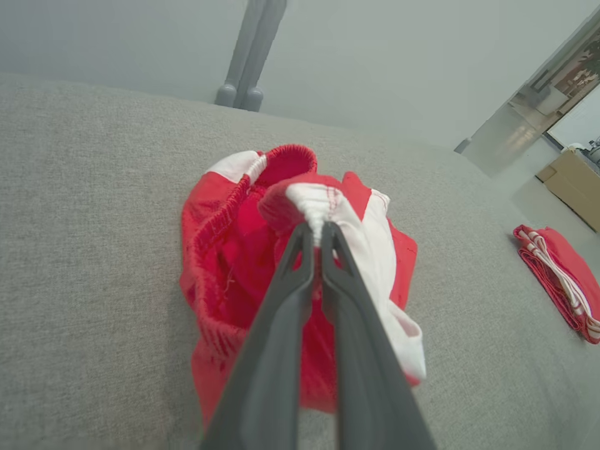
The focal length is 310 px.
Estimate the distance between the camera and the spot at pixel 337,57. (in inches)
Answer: 26.0
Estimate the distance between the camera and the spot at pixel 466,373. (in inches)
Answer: 10.2
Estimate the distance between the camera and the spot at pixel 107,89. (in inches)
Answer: 11.5
